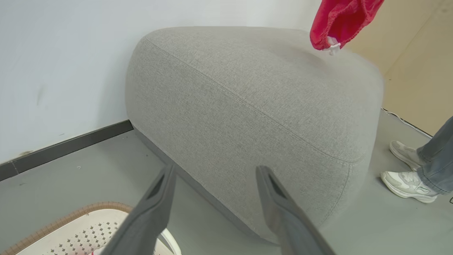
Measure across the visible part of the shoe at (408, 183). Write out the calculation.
Actual size: about 10.9 cm
Opposite edges: (405, 197), (412, 171)
Apparent size = sqrt((412 - 405)^2 + (197 - 171)^2) = 27 px
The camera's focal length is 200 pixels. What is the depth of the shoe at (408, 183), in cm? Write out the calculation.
Distance = focal length * actual size / apparent size = 200 * 10.9 / 27 = 80.7 cm
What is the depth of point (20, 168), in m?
0.44
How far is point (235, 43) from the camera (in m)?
0.43
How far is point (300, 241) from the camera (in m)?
0.07
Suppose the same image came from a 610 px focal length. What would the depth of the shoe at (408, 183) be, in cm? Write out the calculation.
Distance = focal length * actual size / apparent size = 610 * 10.9 / 27 = 246.3 cm
